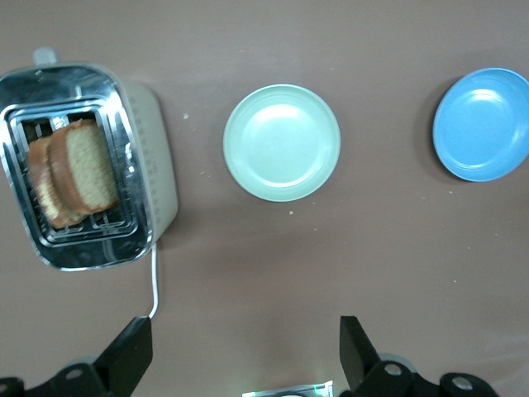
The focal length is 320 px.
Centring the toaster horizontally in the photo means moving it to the right.
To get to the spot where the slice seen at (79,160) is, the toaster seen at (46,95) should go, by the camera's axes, 39 mm to the right, 74 mm down and 3 mm back.
